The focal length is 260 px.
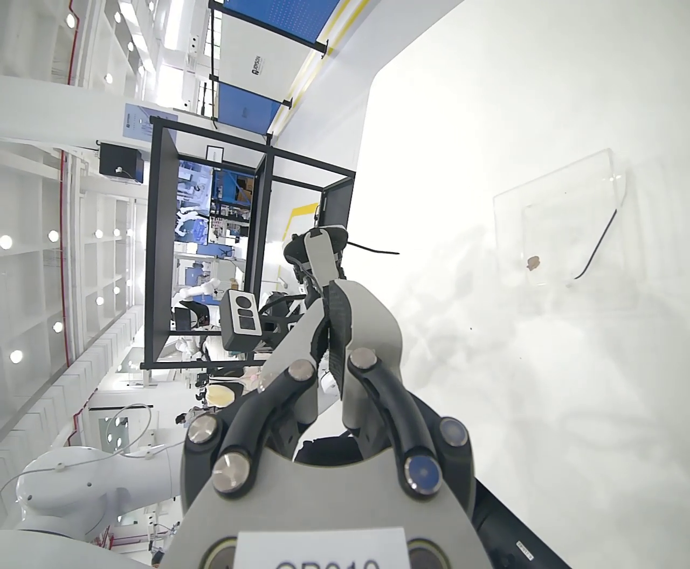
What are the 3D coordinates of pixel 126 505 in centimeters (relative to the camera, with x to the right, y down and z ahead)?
(-31.1, 34.1, 34.7)

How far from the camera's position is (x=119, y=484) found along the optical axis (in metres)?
0.342

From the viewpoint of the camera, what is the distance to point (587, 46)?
206 millimetres

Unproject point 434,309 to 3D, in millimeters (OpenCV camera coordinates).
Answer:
(135, 49, 364)

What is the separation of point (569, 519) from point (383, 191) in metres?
0.491

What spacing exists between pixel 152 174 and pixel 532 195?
35.51 inches

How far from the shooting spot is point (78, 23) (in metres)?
2.680

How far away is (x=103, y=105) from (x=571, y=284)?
3.944m

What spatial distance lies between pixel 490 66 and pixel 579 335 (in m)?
0.325

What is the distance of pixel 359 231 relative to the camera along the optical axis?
56.8 cm

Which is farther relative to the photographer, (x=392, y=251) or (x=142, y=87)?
(x=142, y=87)

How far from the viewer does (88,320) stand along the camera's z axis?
3.956 m

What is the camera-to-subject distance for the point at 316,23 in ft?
7.543

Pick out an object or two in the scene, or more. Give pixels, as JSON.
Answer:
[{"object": "clear plastic tray", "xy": [560, 189]}, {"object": "zip tie", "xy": [371, 248]}]

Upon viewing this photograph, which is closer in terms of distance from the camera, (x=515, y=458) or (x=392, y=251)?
(x=515, y=458)

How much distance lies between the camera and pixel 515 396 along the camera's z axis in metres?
0.254

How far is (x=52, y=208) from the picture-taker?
126.46 inches
